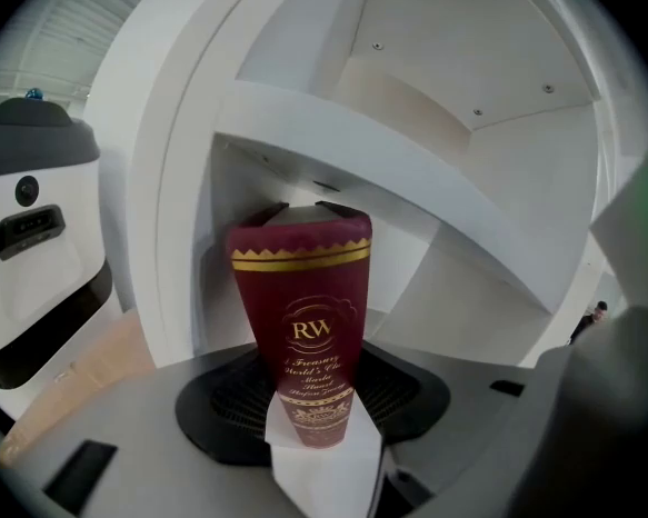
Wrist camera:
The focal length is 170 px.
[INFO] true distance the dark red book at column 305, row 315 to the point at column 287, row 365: 3.0cm
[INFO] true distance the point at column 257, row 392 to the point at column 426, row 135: 38.1cm
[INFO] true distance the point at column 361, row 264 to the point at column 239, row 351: 6.6cm
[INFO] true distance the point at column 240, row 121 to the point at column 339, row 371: 9.8cm
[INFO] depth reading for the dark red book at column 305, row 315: 5.5cm
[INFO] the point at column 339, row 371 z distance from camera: 6.8cm
